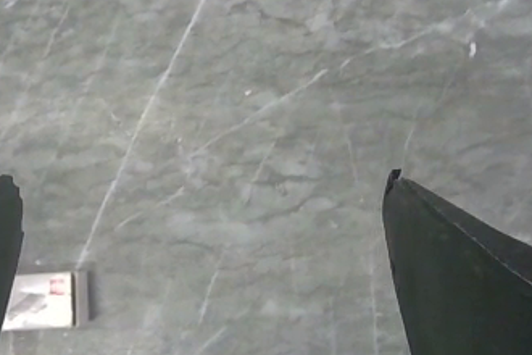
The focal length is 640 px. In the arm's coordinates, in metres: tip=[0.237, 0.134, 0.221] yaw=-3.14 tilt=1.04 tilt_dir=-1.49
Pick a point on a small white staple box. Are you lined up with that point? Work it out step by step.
Small white staple box: pixel (44, 299)
Spot straight below the gripper: (270, 207)
Error right in the image ~ -0.124 m
Error up in the image ~ -0.051 m
Image right, in the arm's axes = (cos(yaw), sin(yaw)) = (cos(-3.14), sin(-3.14)) = (-1.000, -0.002)
Image up, in the arm's axes = (-sin(yaw), cos(yaw)) = (0.002, -1.000)
Move = error right * image right + error up * image up = -0.124 * (-1.000, -0.002) + (-0.051) * (0.002, -1.000) = (0.124, 0.051) m
Target = tip + move = (0.237, 0.134) + (0.124, 0.051) = (0.361, 0.185) m
Distance to move = sqrt(0.124**2 + 0.051**2) = 0.134 m
Lined up (within 0.02 m)? 0.134 >= 0.02, so no
